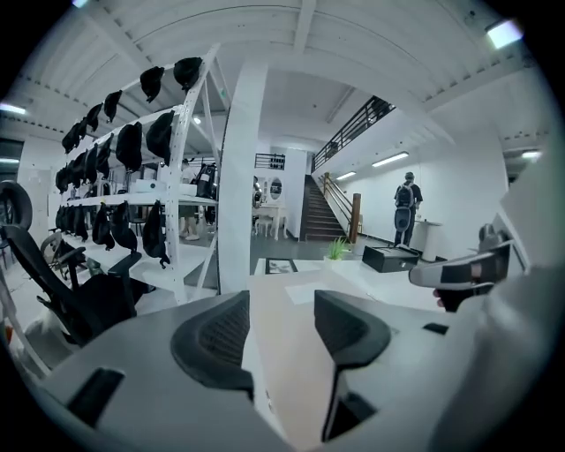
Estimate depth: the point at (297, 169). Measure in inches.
128.0 in from the camera.
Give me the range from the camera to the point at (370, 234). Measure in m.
Depth: 3.676 m.
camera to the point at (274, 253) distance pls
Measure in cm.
The camera is 226.2 cm from the point at (274, 253).
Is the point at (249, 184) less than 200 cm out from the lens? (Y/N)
Y
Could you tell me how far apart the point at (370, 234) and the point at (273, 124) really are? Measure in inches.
~225.0 in
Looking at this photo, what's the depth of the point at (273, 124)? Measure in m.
Looks like 4.939 m.
